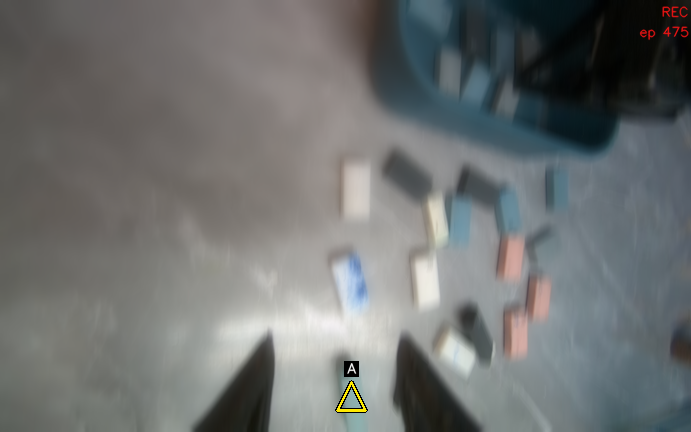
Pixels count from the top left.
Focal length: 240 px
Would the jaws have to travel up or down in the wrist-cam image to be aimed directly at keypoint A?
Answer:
Down
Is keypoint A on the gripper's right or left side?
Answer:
Right
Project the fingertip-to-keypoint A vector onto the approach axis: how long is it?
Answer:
5 centimeters
